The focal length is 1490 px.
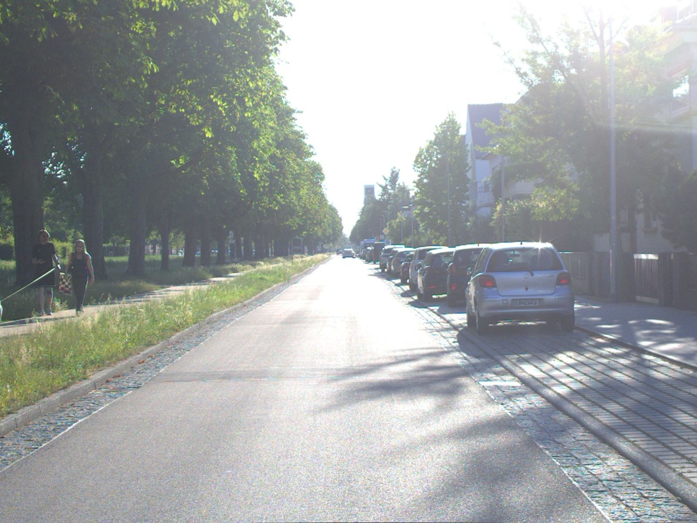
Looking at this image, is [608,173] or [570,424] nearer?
[570,424]

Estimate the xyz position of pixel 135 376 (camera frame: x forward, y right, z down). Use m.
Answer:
(18.72, -2.67, 1.43)

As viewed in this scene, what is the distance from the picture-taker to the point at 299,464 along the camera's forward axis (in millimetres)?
10207

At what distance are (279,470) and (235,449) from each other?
119 centimetres

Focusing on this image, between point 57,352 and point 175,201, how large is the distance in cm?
4510

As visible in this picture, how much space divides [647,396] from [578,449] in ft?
12.8

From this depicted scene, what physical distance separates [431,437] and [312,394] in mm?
3848

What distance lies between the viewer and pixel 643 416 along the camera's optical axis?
13.1 metres

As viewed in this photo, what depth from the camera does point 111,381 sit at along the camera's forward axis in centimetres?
1730

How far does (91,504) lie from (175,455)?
196 centimetres

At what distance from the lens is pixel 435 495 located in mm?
8894

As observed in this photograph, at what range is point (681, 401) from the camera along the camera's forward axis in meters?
14.1

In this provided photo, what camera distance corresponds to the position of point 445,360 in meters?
20.3

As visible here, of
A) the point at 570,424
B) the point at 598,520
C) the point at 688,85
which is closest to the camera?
the point at 598,520

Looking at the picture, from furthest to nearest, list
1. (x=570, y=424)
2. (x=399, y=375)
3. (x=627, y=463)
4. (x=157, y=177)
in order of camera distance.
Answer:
(x=157, y=177) > (x=399, y=375) > (x=570, y=424) > (x=627, y=463)

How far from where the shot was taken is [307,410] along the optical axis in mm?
13690

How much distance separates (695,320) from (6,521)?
65.0 feet

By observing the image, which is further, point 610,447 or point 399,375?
point 399,375

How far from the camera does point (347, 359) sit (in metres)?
20.4

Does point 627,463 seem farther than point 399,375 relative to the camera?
No

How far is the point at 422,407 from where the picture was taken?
14.1 m

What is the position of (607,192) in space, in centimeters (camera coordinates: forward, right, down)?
(3941, 686, -181)

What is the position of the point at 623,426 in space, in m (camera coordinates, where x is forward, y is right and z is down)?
(12.27, 2.27, 1.35)
